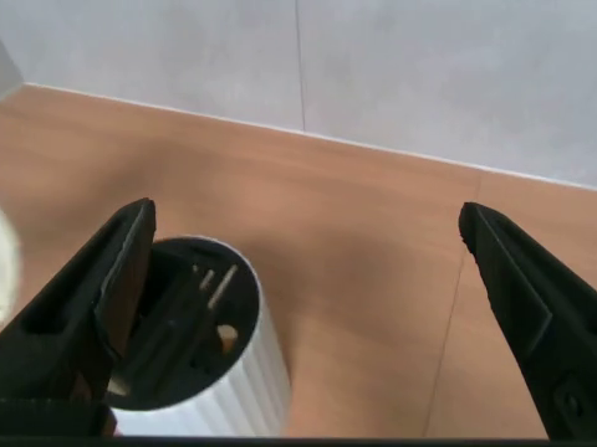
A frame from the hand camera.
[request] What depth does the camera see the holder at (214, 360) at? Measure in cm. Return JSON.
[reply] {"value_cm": 28.4}
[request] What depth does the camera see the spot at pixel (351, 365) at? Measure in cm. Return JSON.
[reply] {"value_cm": 47.9}
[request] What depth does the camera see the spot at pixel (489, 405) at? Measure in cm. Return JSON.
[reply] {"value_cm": 43.9}
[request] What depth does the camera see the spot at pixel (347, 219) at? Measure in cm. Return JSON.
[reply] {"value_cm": 64.2}
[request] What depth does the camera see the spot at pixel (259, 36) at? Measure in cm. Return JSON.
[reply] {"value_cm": 64.8}
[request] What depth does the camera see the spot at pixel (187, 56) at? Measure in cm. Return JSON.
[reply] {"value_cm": 73.1}
